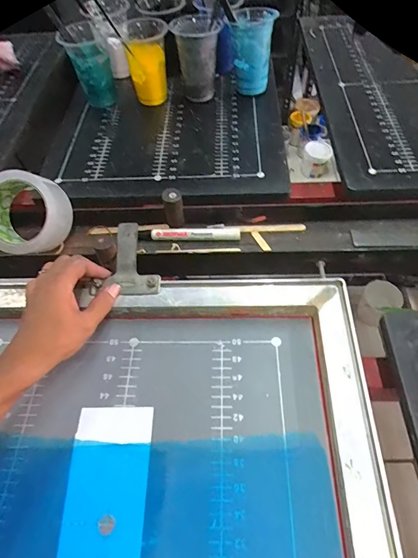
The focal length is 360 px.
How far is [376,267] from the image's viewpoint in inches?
17.00

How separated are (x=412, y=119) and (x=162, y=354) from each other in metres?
0.581

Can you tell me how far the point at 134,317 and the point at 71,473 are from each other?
0.164 metres

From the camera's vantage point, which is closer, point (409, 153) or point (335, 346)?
point (335, 346)

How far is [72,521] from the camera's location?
312 millimetres

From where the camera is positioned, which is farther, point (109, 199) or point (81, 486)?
point (109, 199)

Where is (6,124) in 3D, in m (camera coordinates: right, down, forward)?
(-0.396, -0.303, 0.705)

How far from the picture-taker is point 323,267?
0.433 m

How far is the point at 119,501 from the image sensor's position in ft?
1.050

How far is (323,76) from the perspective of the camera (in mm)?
703

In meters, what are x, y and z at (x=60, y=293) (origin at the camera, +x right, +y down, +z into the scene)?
(-0.147, 0.015, 0.357)

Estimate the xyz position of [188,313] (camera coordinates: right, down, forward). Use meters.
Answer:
(-0.023, 0.040, 0.411)

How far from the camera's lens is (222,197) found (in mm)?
543

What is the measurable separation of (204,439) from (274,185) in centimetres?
36.9

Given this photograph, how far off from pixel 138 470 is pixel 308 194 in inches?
18.39

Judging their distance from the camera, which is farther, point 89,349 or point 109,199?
point 109,199

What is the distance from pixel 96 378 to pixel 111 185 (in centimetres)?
31.7

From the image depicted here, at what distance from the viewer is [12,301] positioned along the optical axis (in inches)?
16.49

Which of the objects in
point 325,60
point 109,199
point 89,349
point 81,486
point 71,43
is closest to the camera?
point 81,486

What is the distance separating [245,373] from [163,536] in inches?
6.26

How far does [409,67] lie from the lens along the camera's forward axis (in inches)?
27.83

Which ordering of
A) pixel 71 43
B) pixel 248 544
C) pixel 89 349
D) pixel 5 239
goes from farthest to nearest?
pixel 71 43 > pixel 5 239 > pixel 89 349 > pixel 248 544

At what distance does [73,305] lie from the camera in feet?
1.187
